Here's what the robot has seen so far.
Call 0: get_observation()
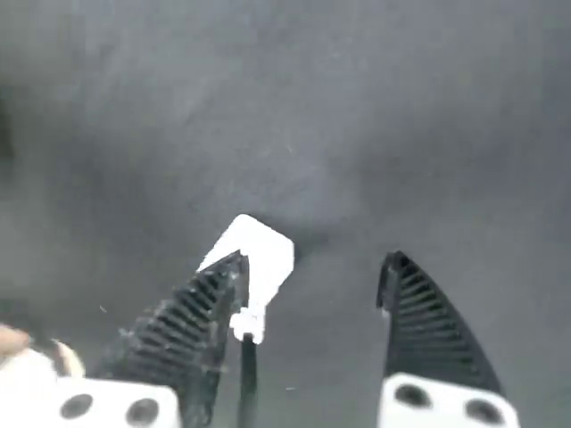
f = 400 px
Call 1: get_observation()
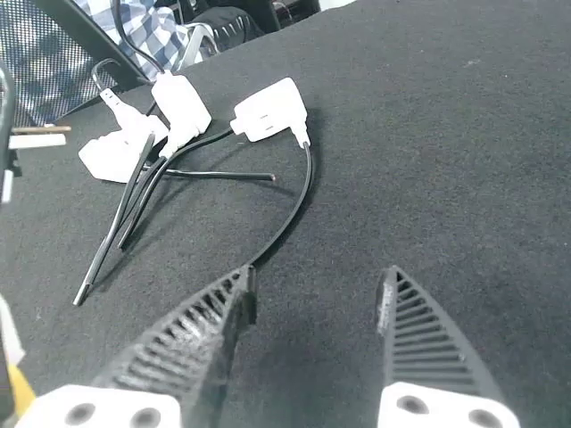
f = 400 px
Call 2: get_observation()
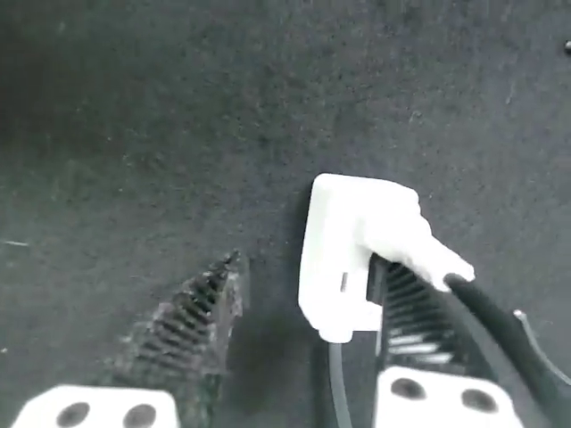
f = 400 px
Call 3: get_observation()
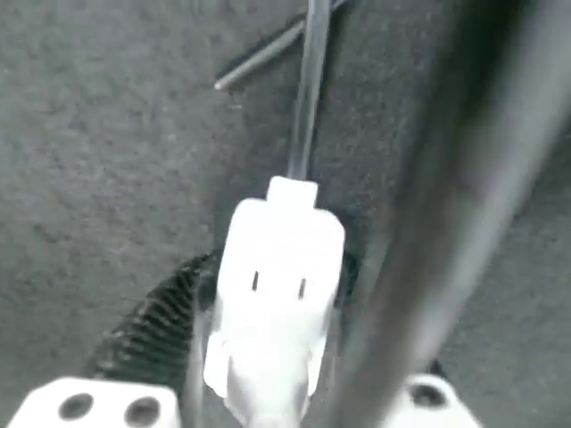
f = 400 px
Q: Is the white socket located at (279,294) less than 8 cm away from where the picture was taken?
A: No
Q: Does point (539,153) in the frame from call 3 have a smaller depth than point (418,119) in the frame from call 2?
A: Yes
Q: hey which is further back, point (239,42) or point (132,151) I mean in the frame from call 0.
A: point (132,151)
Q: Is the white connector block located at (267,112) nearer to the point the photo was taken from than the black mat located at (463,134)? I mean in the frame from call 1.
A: No
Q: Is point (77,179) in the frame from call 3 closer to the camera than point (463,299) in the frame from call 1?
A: Yes
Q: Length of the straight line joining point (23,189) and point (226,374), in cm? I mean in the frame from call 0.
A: 14.8
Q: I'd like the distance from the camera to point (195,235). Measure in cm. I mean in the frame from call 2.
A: 13.6
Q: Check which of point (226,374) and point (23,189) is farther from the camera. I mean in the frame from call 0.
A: point (226,374)
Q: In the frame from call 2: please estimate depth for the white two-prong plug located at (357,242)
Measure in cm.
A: 12.6
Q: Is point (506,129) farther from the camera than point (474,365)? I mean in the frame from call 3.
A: No
